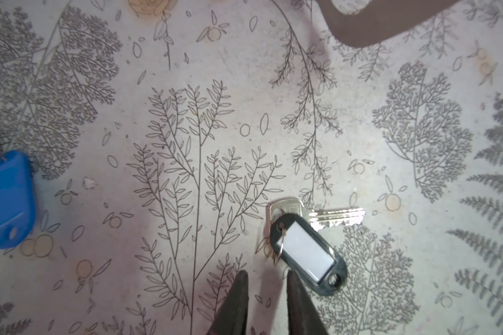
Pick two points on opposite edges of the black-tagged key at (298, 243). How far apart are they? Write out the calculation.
Actual span ~ 4.8 cm
Endpoints: (275, 220), (340, 286)
Apparent span = sqrt((340 - 275)**2 + (286 - 220)**2) = 93 px
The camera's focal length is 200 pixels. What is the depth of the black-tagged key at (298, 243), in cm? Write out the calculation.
Distance from the camera = focal length * actual span / apparent span = 200 * 4.8 / 93 = 10.3 cm
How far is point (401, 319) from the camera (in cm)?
10.6
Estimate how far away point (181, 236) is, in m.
0.105
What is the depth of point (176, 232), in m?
0.105
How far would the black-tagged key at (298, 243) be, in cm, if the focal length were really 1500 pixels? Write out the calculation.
Distance from the camera = focal length * actual span / apparent span = 1500 * 4.8 / 93 = 77.4 cm
